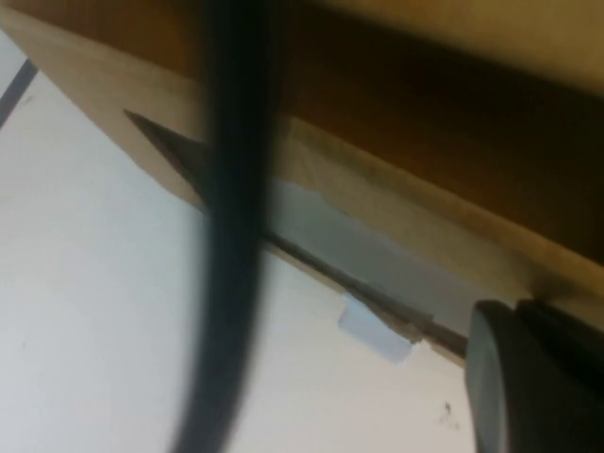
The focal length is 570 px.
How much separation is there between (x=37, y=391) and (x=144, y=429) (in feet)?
0.360

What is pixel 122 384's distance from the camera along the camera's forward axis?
0.449 meters

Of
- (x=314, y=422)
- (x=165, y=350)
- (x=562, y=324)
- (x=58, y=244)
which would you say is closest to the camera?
(x=562, y=324)

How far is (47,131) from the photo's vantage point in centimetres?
61.3

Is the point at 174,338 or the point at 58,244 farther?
the point at 58,244

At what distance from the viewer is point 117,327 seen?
475 millimetres

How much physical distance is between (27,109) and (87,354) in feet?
1.043

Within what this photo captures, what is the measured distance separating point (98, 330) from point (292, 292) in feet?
0.556

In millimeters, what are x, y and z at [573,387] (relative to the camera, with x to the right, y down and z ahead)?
(39, 22, 81)

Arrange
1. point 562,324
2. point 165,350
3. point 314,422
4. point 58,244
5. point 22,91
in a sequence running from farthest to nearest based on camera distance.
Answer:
point 22,91
point 58,244
point 165,350
point 314,422
point 562,324

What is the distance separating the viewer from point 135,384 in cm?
44.6

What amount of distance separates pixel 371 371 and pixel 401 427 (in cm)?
4.1

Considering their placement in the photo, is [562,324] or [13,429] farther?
[13,429]

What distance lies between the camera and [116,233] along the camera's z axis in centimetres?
52.0

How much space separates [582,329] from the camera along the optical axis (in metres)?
0.098

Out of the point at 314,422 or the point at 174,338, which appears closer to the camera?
the point at 314,422

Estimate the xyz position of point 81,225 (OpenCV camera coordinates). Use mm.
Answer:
(-200, -7, 538)

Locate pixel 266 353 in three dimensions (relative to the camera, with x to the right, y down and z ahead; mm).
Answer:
(-21, 90, 425)

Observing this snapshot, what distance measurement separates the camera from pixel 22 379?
18.90 inches

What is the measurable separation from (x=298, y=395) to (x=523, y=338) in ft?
1.069

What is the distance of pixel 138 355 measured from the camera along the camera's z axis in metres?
0.457

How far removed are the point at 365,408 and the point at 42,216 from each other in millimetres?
365

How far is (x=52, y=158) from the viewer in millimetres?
592
